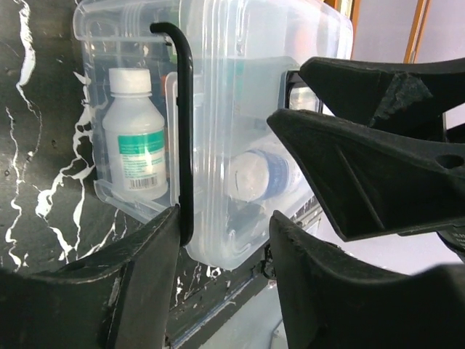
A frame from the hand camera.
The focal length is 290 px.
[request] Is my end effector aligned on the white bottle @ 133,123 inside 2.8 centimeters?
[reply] No.
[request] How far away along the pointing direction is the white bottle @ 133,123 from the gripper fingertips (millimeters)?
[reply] 75
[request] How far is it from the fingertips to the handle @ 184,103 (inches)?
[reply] 2.3
